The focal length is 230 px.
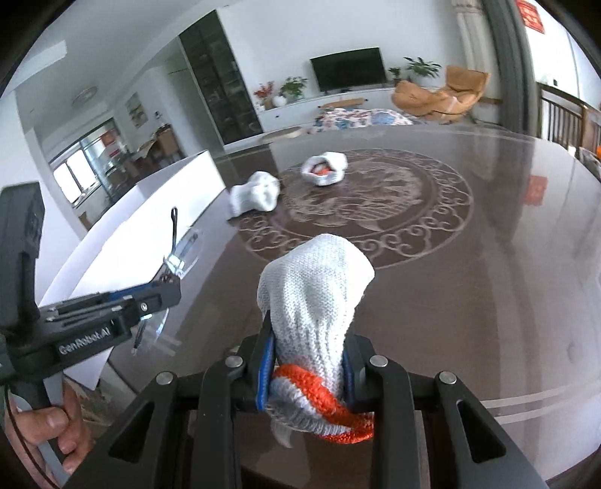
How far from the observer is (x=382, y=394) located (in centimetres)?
6.1

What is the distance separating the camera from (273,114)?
9.042 feet

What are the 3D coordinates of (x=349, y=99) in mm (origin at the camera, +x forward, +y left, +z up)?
(2312, -551, 1940)

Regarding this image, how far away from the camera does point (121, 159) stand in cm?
349.6

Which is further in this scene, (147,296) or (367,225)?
(367,225)

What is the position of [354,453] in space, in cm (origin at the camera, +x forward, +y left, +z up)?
(10.7, -3.2, -12.6)

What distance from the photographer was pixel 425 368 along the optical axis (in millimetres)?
135

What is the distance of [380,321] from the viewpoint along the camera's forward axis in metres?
0.173

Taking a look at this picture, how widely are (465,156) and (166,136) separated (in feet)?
15.136

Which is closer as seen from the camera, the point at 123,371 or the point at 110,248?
the point at 123,371

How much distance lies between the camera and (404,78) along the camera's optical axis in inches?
76.63

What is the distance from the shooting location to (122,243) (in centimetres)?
26.3

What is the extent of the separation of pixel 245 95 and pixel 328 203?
336.9 cm

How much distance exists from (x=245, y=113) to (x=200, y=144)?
150.2 centimetres

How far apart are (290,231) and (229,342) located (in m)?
0.158

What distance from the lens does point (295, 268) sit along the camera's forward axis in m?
0.111

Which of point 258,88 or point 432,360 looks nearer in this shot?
point 432,360

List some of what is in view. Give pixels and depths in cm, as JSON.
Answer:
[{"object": "white knit glove", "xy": [315, 296], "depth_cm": 10.0}, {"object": "box", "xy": [150, 218], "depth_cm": 30.6}]
